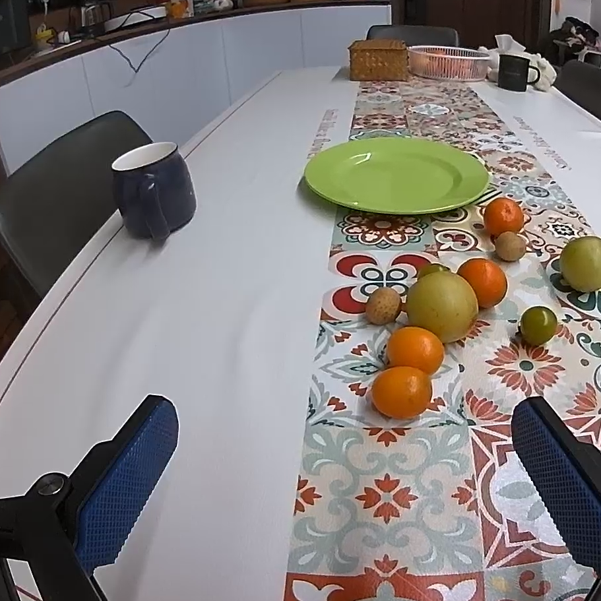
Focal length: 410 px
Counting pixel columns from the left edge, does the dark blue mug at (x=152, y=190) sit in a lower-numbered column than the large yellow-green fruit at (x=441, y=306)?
yes
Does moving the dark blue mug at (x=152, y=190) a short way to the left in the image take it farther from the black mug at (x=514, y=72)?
yes
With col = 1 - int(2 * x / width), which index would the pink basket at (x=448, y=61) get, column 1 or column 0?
column 0
